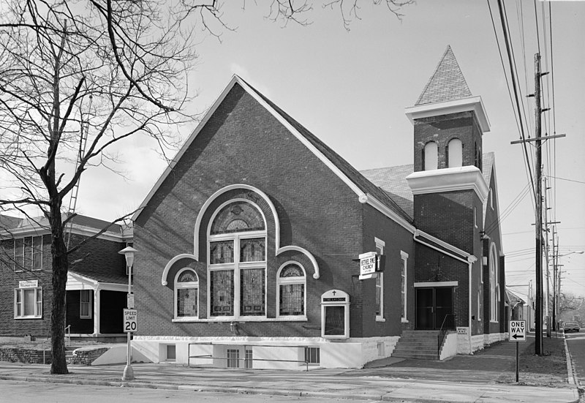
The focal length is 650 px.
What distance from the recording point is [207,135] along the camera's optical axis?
2759cm

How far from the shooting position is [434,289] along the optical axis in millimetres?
30750

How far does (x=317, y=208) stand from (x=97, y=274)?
16.7 meters

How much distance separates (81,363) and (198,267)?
5.97 metres

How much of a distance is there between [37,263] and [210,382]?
19639 millimetres

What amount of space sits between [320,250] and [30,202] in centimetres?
1029

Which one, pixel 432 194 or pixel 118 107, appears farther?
pixel 432 194

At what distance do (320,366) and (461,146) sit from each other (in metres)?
14.5

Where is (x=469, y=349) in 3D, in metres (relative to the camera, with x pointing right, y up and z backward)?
(8.02, -6.72, -29.59)

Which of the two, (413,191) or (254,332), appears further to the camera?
(413,191)

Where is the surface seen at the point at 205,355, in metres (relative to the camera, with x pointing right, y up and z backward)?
(-3.39, -5.98, -25.36)

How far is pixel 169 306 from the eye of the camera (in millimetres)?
27188

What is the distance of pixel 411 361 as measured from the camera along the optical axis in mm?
25125

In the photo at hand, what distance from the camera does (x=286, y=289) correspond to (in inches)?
989

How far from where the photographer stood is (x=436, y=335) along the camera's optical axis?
2778cm

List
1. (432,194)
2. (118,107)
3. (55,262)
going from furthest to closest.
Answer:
1. (432,194)
2. (55,262)
3. (118,107)

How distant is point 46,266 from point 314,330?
17573 millimetres

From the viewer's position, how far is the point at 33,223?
1377 inches

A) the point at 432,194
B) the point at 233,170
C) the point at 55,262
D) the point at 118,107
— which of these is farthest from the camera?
the point at 432,194

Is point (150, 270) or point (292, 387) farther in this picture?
point (150, 270)

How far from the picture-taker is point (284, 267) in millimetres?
25266

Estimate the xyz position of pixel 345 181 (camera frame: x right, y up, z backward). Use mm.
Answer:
(1976, 763, -24375)

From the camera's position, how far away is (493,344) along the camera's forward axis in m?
38.1
